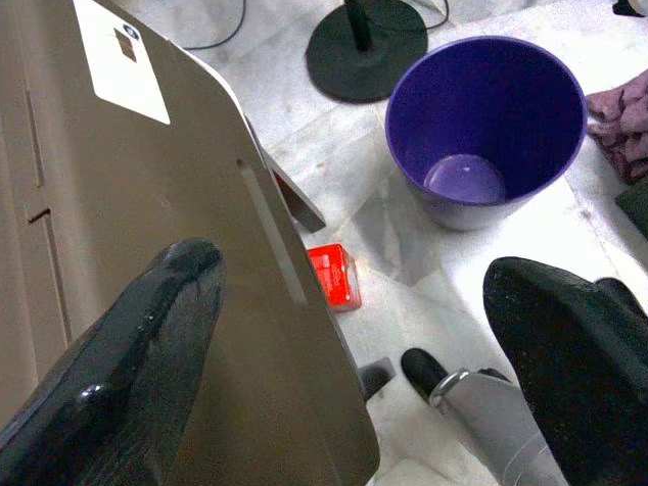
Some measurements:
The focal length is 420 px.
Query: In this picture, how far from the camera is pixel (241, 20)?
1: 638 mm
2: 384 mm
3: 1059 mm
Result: 3
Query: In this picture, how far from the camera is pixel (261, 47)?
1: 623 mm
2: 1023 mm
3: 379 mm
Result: 2
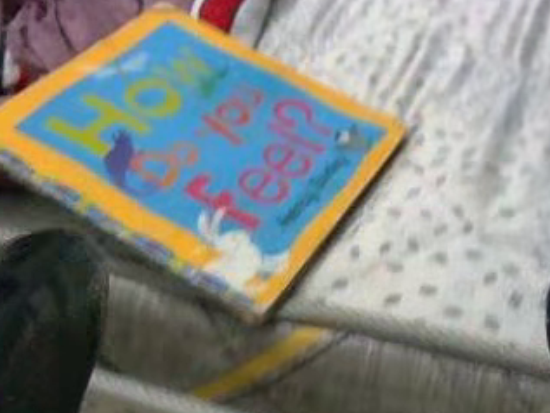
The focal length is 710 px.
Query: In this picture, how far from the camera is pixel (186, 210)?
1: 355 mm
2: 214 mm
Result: 1
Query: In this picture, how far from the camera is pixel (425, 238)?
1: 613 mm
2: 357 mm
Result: 2
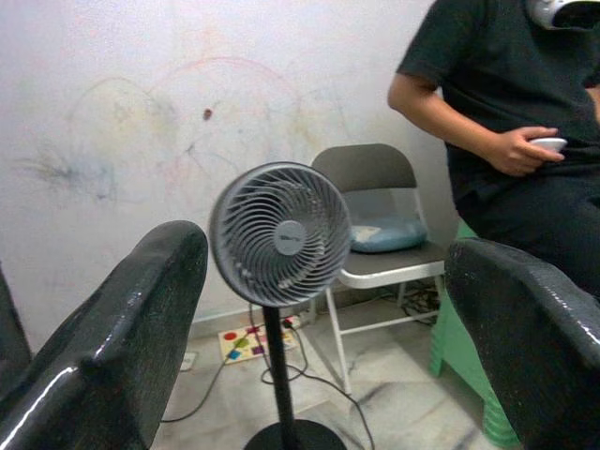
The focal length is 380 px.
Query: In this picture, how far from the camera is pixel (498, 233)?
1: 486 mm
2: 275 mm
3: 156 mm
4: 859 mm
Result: 4
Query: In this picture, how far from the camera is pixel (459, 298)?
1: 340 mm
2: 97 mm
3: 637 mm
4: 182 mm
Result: 2
